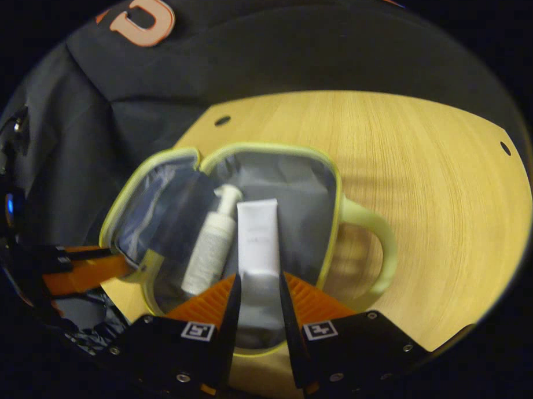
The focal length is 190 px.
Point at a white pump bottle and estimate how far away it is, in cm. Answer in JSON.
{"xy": [211, 248], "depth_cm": 20.7}
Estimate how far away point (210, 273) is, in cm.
19.4
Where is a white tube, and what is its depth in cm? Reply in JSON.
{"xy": [257, 237], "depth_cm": 19.4}
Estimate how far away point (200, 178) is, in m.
0.24
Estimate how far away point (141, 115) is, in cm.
49.6
